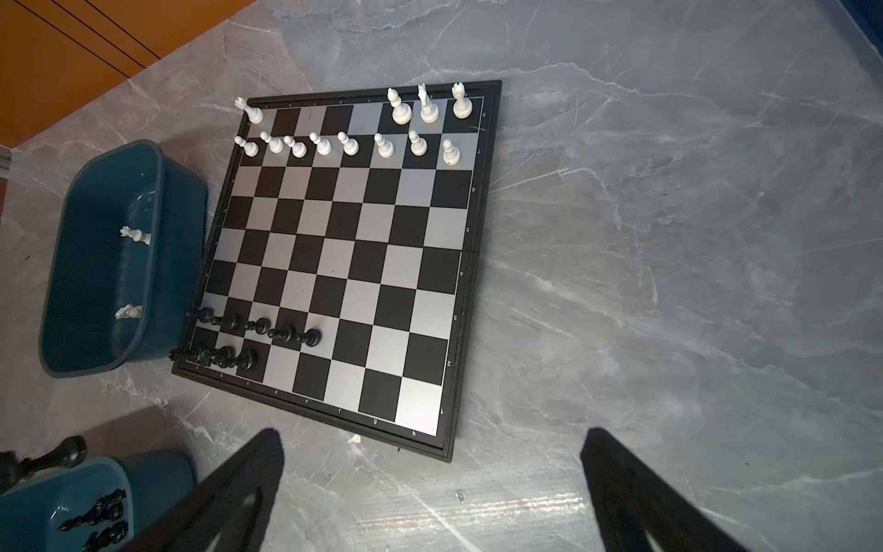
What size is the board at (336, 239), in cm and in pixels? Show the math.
Actual span: about 31.6 cm
Opposite edges: (311, 418), (358, 91)
Span in pixels = sqrt((358 - 311)^2 + (418 - 91)^2) = 330 px
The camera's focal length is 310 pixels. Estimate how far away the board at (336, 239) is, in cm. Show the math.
Distance = focal length * actual span / span in pixels = 310 * 31.6 / 330 = 29.7 cm
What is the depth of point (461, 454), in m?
0.258
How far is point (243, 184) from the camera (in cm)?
36.3
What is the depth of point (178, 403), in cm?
35.5
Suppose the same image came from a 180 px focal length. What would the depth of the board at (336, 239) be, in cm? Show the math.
Distance = focal length * actual span / span in pixels = 180 * 31.6 / 330 = 17.2 cm
